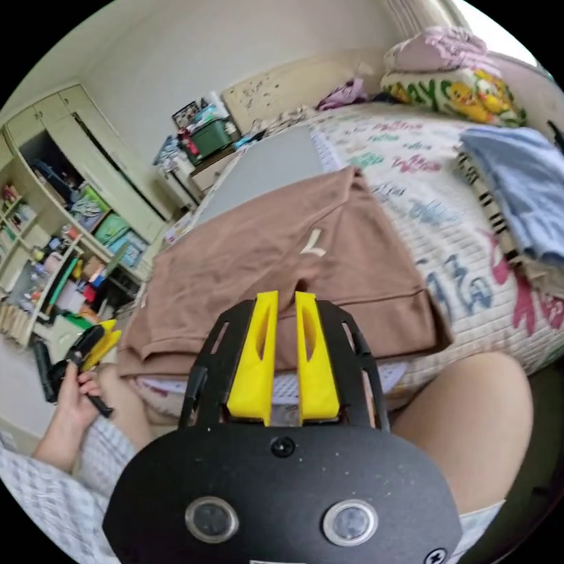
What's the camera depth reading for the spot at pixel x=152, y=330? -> 11.7 inches
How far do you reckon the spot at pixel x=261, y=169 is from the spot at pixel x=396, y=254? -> 24.7 inches
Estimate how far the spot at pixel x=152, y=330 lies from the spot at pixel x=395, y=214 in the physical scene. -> 18.3 inches
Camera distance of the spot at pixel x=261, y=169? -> 25.8 inches
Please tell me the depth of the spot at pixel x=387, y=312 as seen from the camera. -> 6.7 inches
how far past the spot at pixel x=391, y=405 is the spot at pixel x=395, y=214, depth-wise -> 3.6 inches
